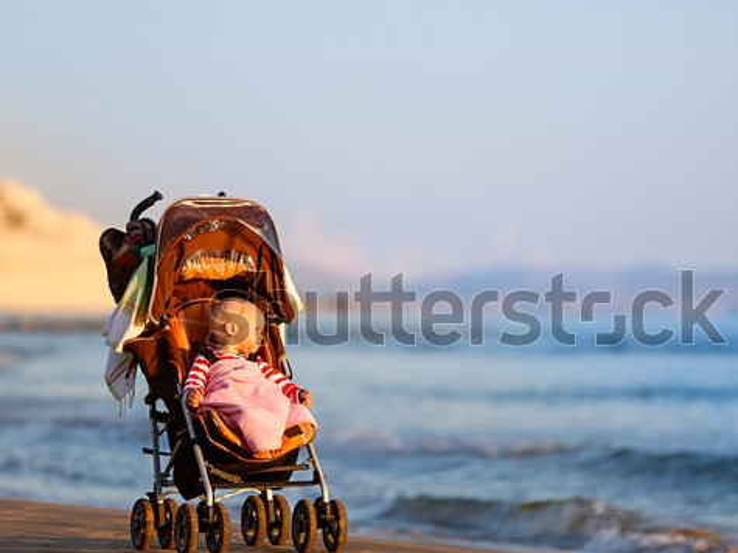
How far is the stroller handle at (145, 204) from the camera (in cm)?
1645.3
